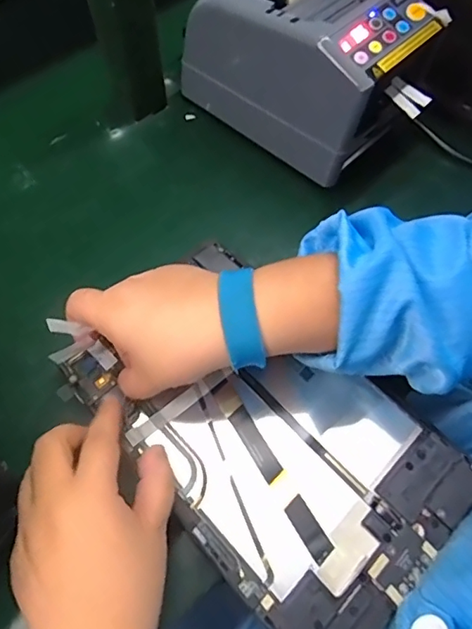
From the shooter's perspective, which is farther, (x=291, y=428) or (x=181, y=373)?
(x=291, y=428)

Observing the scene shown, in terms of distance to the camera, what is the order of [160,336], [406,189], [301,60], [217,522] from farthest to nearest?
[406,189] > [301,60] > [217,522] > [160,336]

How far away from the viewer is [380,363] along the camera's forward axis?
0.319 metres

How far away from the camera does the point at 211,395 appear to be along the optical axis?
0.343m

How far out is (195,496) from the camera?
1.045 ft

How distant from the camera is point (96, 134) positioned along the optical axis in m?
0.478

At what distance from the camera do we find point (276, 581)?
0.299m

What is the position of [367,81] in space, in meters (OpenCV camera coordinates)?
(0.092, -0.164, 0.343)

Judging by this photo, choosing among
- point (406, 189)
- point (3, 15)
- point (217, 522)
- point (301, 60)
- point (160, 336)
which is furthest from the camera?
point (3, 15)

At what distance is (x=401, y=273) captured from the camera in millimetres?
271

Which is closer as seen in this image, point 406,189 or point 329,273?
point 329,273

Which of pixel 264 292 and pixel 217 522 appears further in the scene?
pixel 217 522

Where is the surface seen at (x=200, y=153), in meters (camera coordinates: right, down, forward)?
(-0.034, -0.157, 0.478)

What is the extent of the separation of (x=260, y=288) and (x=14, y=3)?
38.05 inches

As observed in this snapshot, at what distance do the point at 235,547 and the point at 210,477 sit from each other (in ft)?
0.131

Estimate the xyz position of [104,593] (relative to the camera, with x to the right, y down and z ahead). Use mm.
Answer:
(-62, 130, 255)

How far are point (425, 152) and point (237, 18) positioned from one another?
0.218 m

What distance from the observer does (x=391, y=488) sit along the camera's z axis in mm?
319

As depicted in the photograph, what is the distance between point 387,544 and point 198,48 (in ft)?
1.324

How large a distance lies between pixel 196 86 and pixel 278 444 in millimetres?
344

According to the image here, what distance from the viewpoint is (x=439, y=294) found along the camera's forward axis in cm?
27.9

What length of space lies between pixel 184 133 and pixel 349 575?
1.276 ft

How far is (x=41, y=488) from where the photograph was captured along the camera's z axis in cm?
27.8
